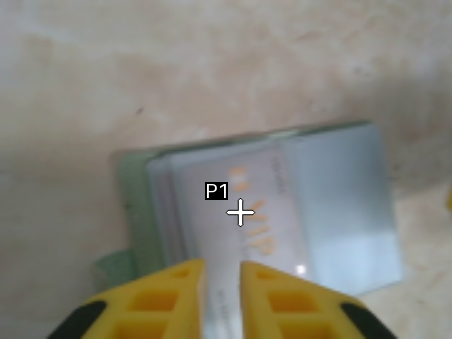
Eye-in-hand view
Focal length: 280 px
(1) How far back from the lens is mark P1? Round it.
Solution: 0.14 meters
